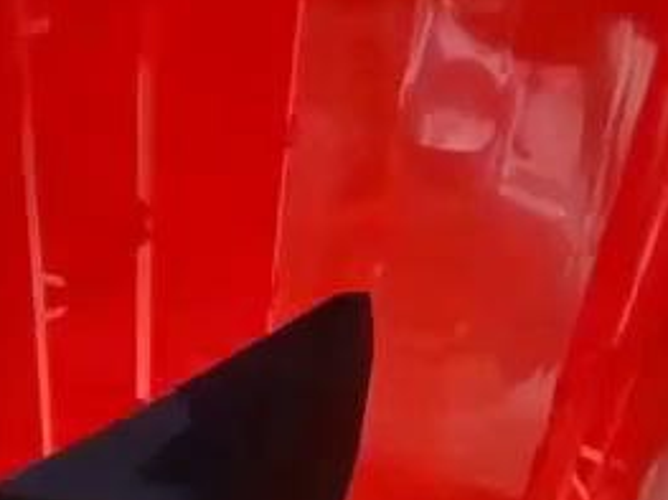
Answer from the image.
Input: Please determine whether the point at 580,310 is closer to the camera than the point at 636,77. Format: JSON
Output: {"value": false}
Input: Where along the depth axis is the point at 374,234, counting from the camera? Use centimetres. Format: JSON
Output: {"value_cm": 18.8}
Input: Answer this for the image: the point at 463,313 closer to the camera than the point at 242,458? Format: JSON
Output: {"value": false}
Input: Checking: how far is the point at 321,214 from my camera right now? Use centimetres. Format: JSON
Output: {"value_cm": 19.0}
Input: From this vantage point, how far off is the point at 194,300? Use centimetres. Format: JSON
Output: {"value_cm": 17.0}
Input: If you stretched a string from the point at 636,77 straight to the point at 463,313, how long would it be? Use centimetres. Format: JSON
Output: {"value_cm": 6.7}
Input: Measure the point at 580,310 to the point at 374,234, straight line. Use centimetres. Format: JSON
Output: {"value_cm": 4.9}
